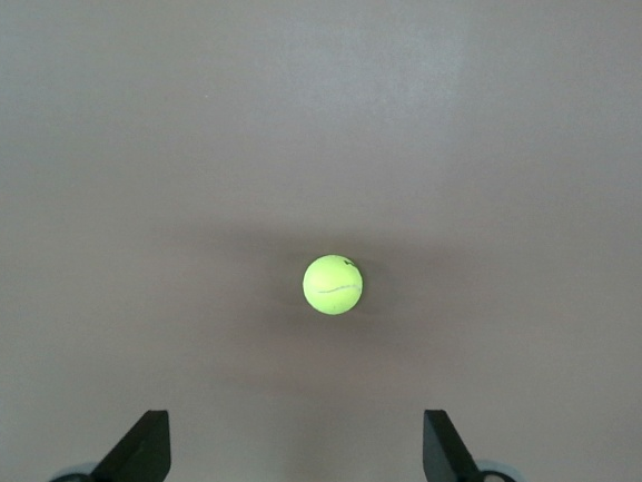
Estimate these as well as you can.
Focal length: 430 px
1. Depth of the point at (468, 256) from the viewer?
0.493 metres
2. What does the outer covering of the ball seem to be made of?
Fuzzy felt
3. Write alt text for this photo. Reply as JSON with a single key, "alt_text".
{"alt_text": "A yellow-green tennis ball on a plain grey surface, with two black gripper fingers at the bottom edge."}
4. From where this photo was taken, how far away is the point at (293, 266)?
0.513 metres
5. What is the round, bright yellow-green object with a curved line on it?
A tennis ball
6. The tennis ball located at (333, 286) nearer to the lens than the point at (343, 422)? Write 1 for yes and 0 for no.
1
